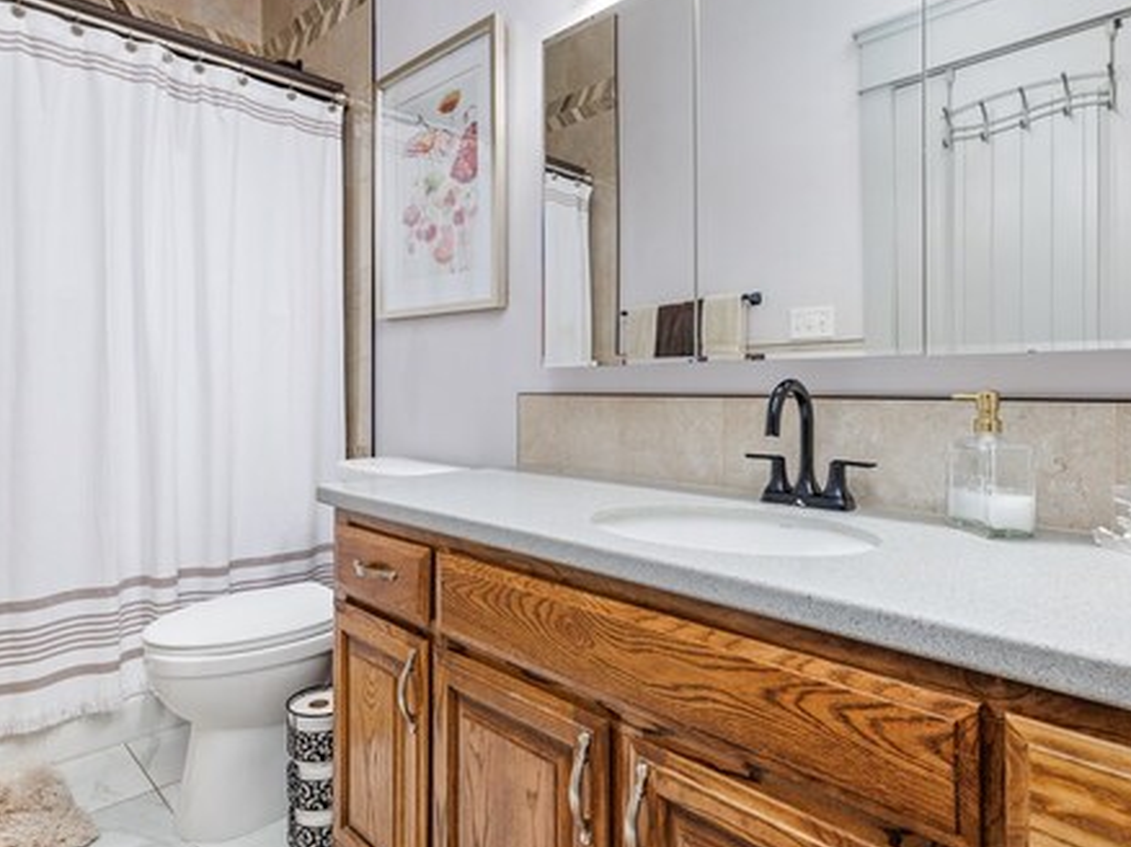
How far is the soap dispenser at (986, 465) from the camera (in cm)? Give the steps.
Edges: (992, 391), (992, 536)
True size ~ 19.1 cm
Size in pixels = 536 - 391 = 145 px
Focal length ~ 740 px
Distance = focal length * true size / size in pixels = 740 * 19.1 / 145 = 97.5 cm
